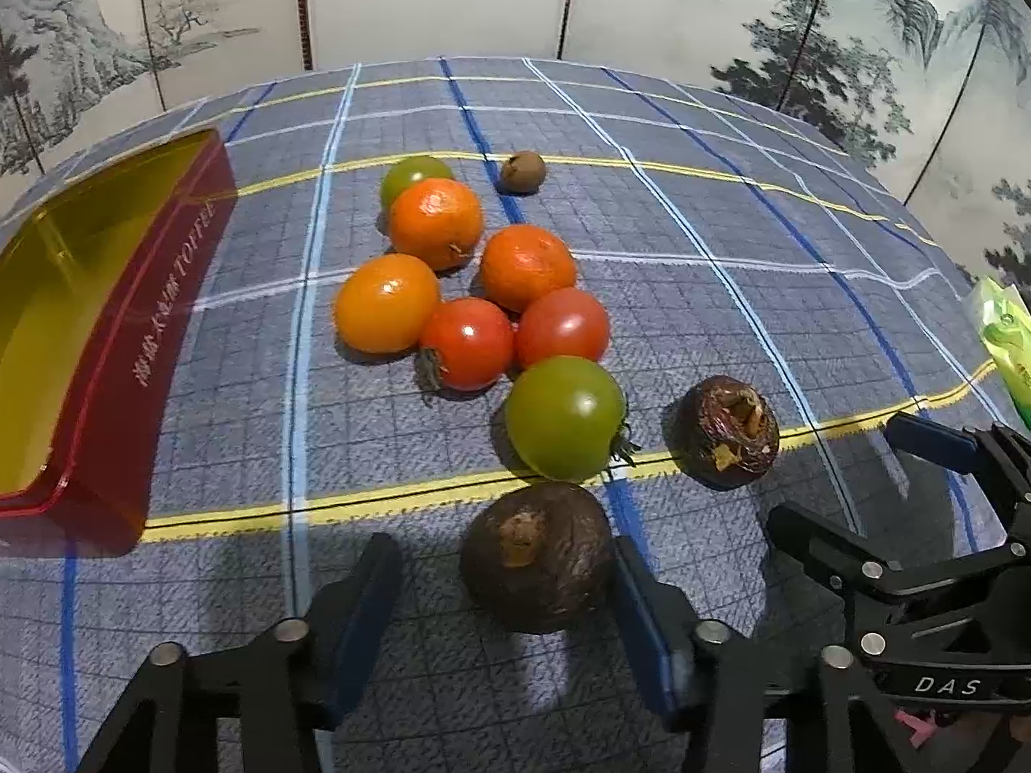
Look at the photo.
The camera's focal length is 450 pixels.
Input: In 'the orange at (528, 263) is ___ the camera than the dark brown fruit at (536, 552)', which phrase, farther from or closer to, would make the sentence wrong?
Output: closer to
Input: Suppose the gripper picks items starting from the bottom of the frame and working up. Which of the green tomato at (565, 411) or the dark brown fruit at (536, 552) does it pick second?
Output: the green tomato
Input: With two side-by-side cameras at this spot, which would have the smaller pixel offset between views: the orange at (528, 263) or the dark brown fruit at (536, 552)?
Output: the orange
Input: With a dark bar growing down from the image's top, would the green tomato at (565, 411) stay uncovered longer than the dark brown fruit at (536, 552)?
Output: no
